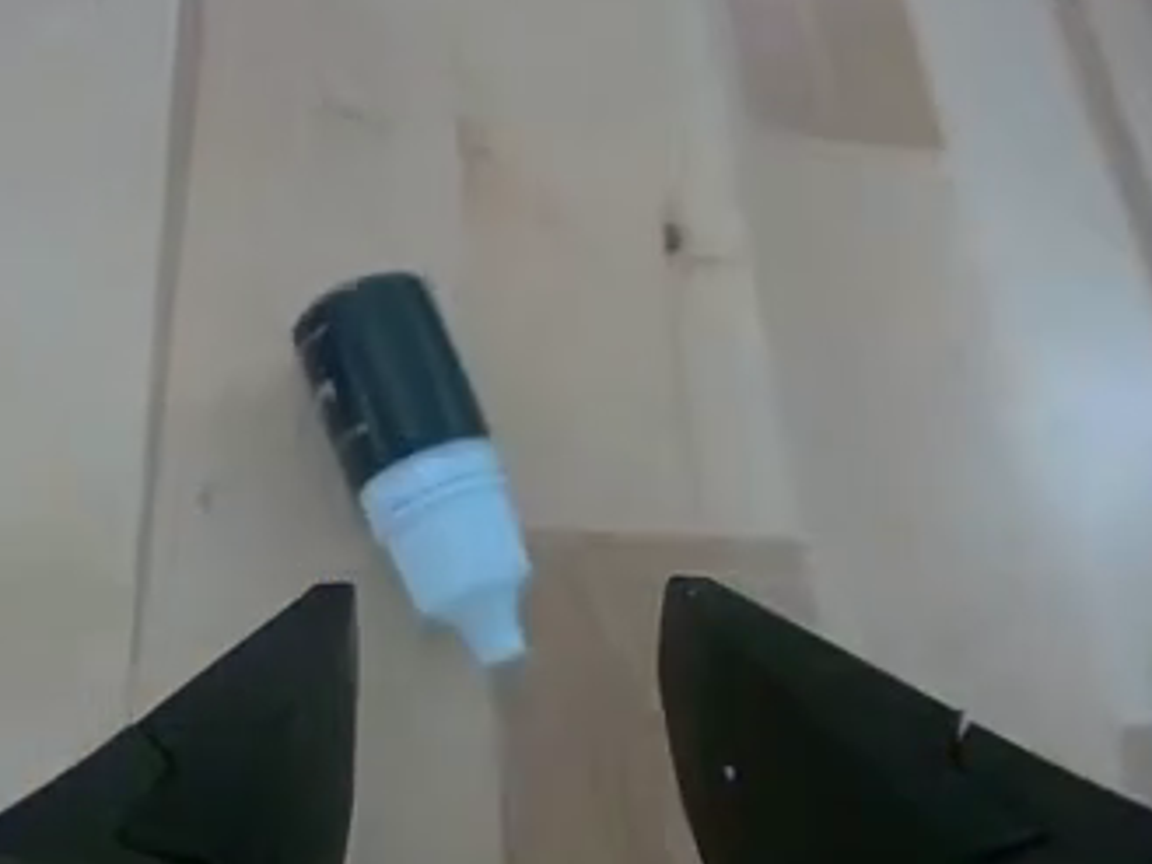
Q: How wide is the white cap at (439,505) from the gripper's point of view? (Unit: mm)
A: 15 mm
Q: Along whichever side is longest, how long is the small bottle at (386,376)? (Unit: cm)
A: 5.0 cm
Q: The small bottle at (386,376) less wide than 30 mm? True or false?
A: true
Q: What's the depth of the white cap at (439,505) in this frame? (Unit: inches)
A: 5.3 in
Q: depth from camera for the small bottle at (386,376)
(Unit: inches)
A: 5.5 in
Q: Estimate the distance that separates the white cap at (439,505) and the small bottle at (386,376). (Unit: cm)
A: 1.8 cm
